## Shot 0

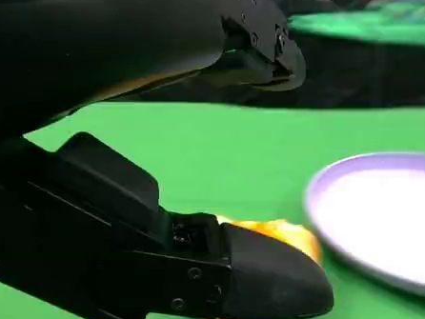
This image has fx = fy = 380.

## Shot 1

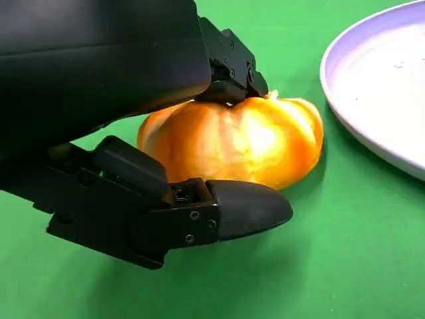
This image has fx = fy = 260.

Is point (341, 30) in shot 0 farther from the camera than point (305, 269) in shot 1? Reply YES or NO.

YES

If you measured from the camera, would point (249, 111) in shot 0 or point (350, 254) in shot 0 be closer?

point (350, 254) in shot 0

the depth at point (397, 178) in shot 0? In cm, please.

~37.1 cm

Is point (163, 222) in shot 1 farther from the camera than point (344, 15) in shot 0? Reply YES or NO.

NO

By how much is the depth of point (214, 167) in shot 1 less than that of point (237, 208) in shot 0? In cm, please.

24.4 cm

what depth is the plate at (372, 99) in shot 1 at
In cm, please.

~16.8 cm

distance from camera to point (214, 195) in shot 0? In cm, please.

~38.5 cm

